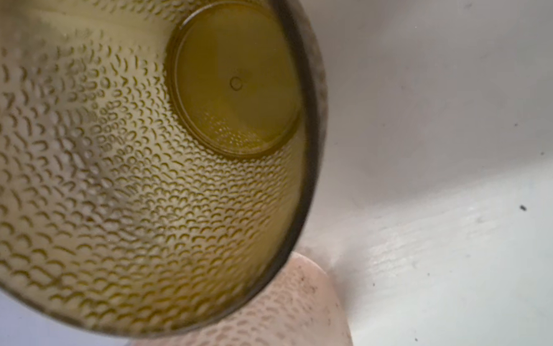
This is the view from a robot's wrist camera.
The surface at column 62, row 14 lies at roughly 10.2 centimetres from the camera.
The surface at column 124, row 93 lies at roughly 12.8 centimetres from the camera.
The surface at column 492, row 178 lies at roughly 12.8 centimetres from the camera.
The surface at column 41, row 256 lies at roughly 9.1 centimetres from the camera.
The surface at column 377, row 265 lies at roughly 14.7 centimetres from the camera.
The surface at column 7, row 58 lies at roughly 9.5 centimetres from the camera.
